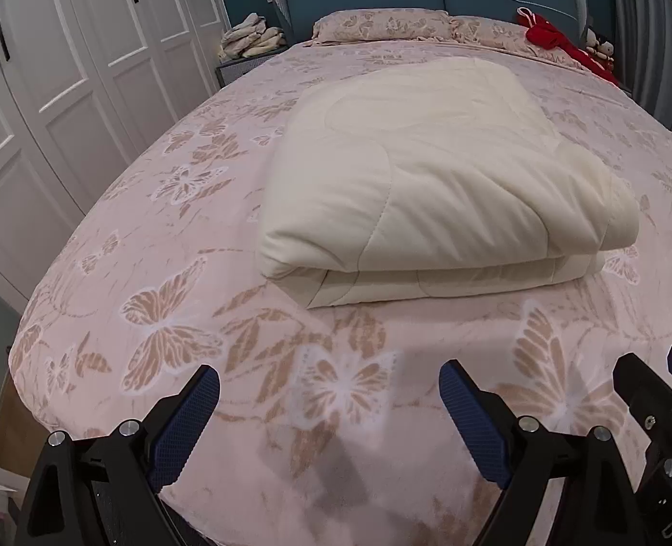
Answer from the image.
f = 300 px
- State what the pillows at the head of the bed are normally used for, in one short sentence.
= They support a person's head while resting or sleeping.
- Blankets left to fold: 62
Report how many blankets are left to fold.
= 62 blankets
- Is it the surface at (161, 121) or the cream quilted blanket near (438, 180) that's farther from the camera?
= surface at (161, 121)
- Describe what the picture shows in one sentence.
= A folded cream quilted blanket lies on a bed with pink butterfly-print bedding, with wardrobe doors to the left and dark gripper jaws in the foreground.
- Quick one: the surface at (129, 144) or the surface at (385, 357), which is farther out from the camera?
= surface at (129, 144)
- Need depth of the pink butterfly-print bed near (182, 208) from the camera. Report lengths in centimetres. Roughly is fine. Number only.
= 31
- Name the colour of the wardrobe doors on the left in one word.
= White
